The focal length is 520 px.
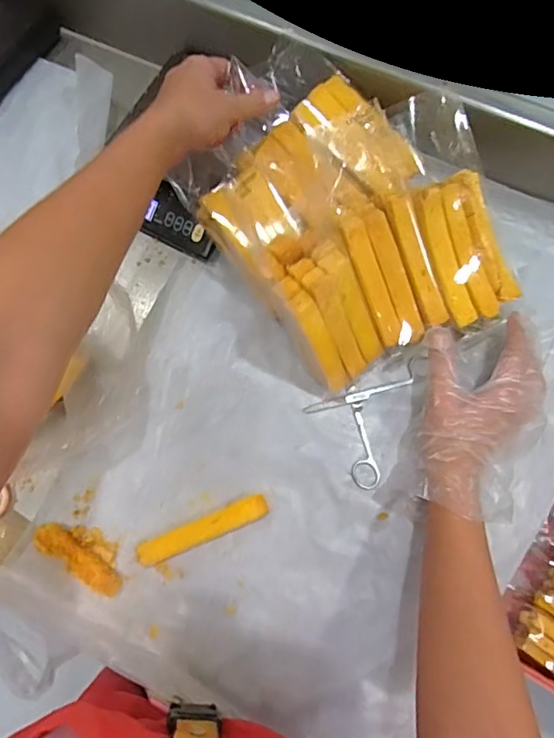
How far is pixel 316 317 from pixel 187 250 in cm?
21.1

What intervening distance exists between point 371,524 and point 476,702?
0.169m

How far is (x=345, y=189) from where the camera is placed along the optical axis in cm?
48.7

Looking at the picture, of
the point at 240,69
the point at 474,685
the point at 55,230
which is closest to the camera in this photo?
the point at 55,230

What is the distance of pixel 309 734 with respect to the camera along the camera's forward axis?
41.9 cm

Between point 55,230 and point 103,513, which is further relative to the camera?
point 103,513

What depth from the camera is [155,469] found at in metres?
0.505

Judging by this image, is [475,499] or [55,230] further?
[475,499]

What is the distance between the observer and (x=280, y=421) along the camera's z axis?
1.672 feet

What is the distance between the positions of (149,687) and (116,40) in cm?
77.0

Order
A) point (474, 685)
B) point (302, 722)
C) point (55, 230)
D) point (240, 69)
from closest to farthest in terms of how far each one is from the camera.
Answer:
point (55, 230) → point (474, 685) → point (302, 722) → point (240, 69)

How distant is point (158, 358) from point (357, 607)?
304 millimetres

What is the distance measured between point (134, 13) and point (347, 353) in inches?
22.47

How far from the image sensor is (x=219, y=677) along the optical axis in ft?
1.468

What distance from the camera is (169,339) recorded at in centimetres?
53.7

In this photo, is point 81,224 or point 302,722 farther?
point 302,722

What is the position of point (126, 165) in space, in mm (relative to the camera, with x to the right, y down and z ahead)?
(-100, -135, 346)

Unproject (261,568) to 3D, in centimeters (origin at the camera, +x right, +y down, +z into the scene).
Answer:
(-1.4, 18.4, 47.7)

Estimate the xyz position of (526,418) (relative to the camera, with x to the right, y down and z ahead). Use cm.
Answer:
(21.1, 4.2, 44.0)

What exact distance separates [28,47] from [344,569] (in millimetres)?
702

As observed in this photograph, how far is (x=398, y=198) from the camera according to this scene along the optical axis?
445 millimetres

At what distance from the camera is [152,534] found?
19.20 inches

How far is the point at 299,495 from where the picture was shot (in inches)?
19.35
